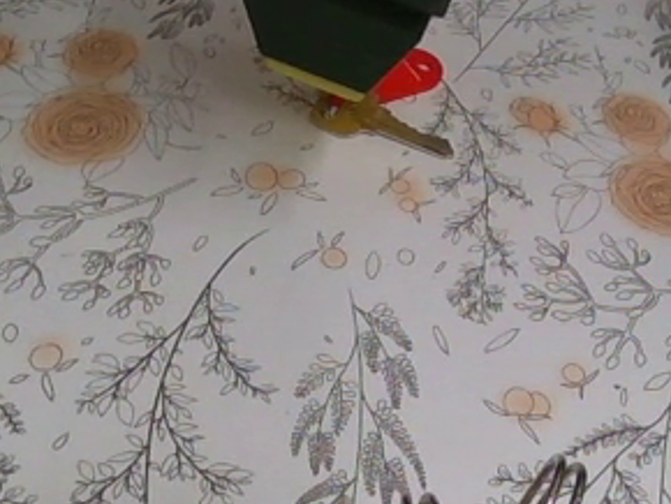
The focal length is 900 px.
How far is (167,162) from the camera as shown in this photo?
1.015 ft

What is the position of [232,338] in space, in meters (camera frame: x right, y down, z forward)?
(-0.029, 0.025, 0.262)

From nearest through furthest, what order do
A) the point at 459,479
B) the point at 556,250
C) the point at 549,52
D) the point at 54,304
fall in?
the point at 459,479 < the point at 54,304 < the point at 556,250 < the point at 549,52

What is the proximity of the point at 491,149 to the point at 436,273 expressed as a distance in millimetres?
65

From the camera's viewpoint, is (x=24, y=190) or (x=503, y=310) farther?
(x=24, y=190)

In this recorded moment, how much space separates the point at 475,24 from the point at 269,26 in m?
0.13

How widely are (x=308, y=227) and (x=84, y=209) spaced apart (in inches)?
2.81

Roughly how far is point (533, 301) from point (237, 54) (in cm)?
15.2

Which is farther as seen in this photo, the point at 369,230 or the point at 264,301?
the point at 369,230

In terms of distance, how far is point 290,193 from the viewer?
11.95 inches

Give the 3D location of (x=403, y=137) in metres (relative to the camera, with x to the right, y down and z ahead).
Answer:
(0.025, -0.040, 0.325)

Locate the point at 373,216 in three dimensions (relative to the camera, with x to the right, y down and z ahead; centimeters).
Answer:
(1.3, -1.1, 29.8)

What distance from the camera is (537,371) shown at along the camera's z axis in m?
0.26

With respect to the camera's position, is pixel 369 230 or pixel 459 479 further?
pixel 369 230

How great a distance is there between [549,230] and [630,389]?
65mm

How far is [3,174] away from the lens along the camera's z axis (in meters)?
0.30

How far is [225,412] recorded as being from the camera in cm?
24.6

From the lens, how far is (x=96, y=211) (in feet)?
0.96

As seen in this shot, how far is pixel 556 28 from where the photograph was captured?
377 millimetres

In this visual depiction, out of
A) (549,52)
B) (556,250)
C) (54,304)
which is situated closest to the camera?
(54,304)

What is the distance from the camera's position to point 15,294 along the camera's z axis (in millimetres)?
269

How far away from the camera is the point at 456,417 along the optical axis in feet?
0.81
